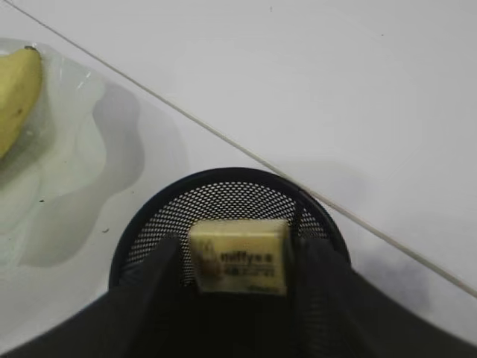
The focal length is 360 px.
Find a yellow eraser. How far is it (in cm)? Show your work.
Position in the image: (239, 255)
Opposite edges: (191, 256), (287, 256)
Size in the image = 287 - 191 = 96 px
Real size ≈ 3.0 cm
Depth = focal length * real size / size in the image = 360 * 3.0 / 96 = 11.2 cm
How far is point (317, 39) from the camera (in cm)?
36.3
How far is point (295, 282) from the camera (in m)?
0.12
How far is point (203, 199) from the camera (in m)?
0.16
